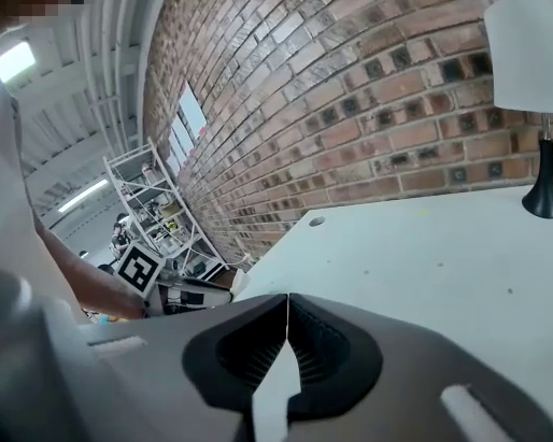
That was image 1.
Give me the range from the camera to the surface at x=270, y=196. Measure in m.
0.779
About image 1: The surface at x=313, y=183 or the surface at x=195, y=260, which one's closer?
surface at x=313, y=183
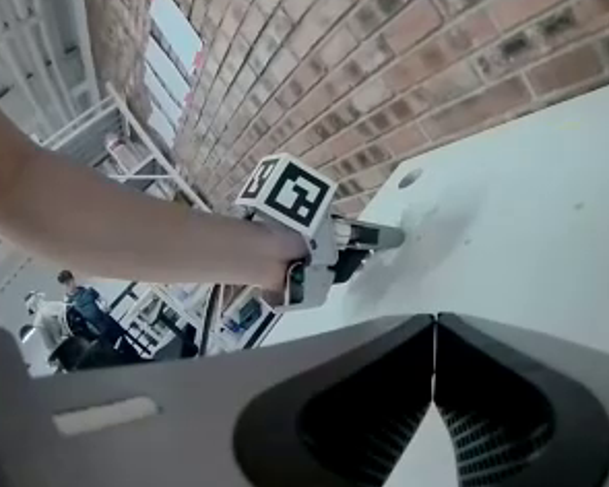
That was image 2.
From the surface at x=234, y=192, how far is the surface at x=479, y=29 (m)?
1.490
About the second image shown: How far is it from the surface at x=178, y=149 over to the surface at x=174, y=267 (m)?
1.777
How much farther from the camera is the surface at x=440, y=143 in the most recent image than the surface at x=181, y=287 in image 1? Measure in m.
0.328
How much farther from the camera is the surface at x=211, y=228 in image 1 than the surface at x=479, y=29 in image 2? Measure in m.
1.427
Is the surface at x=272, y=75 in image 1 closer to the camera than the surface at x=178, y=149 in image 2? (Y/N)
Y
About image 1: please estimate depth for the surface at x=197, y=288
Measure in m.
0.254
